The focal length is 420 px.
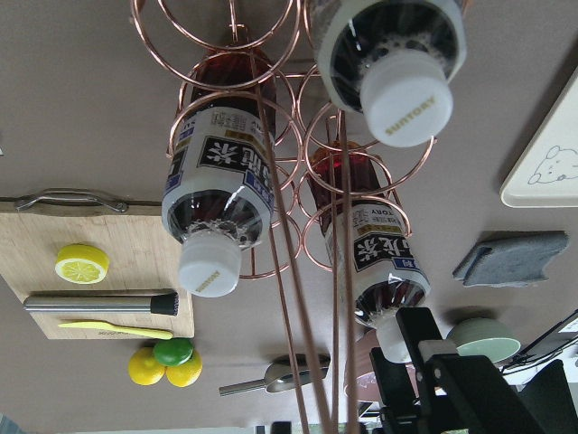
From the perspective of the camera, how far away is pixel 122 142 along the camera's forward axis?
1.351ft

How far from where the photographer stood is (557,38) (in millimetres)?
358

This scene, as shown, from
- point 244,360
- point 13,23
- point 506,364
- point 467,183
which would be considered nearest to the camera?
point 13,23

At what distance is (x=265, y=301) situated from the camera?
675 millimetres

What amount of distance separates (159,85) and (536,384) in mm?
1116

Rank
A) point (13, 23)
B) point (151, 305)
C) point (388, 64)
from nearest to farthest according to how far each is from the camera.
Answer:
point (388, 64) < point (13, 23) < point (151, 305)

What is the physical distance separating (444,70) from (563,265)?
0.612 m

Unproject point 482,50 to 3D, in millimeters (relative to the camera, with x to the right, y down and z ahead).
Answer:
(167, -146, 362)

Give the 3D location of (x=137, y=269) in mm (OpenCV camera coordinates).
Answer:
(-203, 67, 563)

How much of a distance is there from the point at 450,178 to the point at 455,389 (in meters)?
0.290

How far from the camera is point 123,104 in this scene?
0.379 m

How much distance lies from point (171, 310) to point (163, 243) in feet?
0.414

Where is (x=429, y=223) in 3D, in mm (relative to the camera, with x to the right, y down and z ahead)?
(183, 6, 550)

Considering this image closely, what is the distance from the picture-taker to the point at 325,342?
2.689ft

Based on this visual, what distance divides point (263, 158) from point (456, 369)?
0.179m

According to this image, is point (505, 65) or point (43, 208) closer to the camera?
point (505, 65)

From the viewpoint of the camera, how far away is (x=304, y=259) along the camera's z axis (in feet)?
1.931

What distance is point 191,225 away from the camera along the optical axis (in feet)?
0.772

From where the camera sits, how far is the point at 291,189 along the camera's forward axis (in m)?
0.475

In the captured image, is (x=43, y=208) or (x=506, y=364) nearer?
(x=43, y=208)

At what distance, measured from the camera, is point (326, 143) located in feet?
1.403

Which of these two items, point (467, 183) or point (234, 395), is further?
point (234, 395)

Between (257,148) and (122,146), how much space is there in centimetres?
20.5
